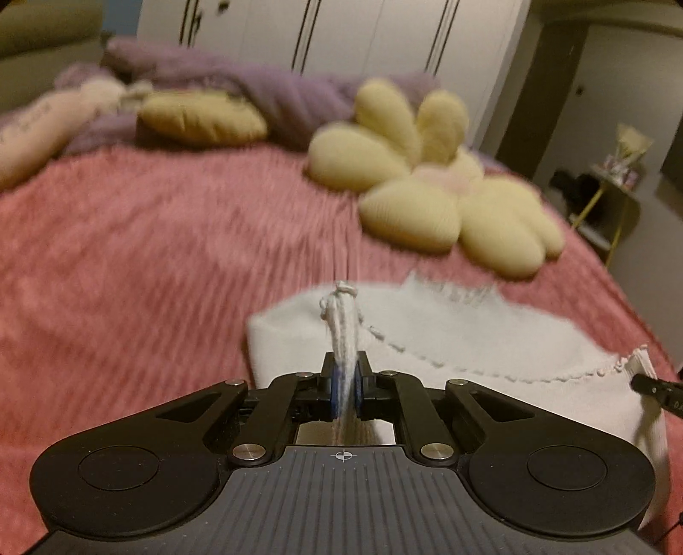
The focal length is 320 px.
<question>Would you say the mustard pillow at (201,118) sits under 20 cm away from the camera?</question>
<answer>nope</answer>
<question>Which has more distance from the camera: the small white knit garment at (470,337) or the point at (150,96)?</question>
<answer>point at (150,96)</answer>
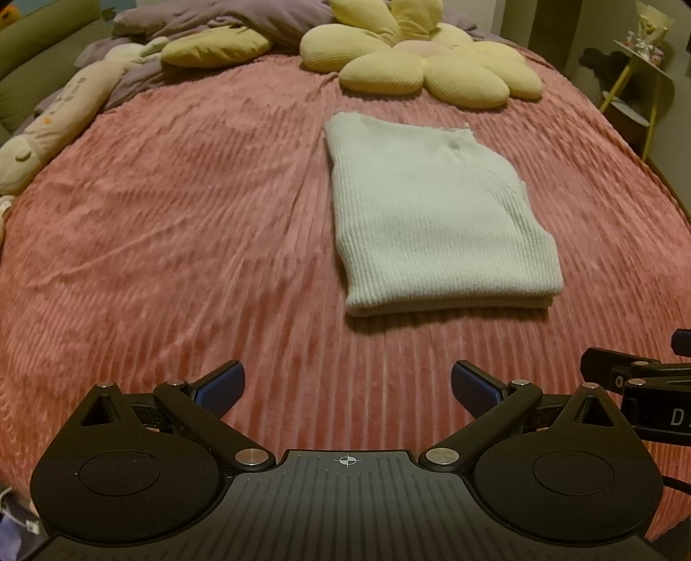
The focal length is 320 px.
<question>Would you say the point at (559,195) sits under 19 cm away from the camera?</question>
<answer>nope</answer>
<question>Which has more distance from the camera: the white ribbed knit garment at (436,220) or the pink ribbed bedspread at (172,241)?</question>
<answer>pink ribbed bedspread</answer>
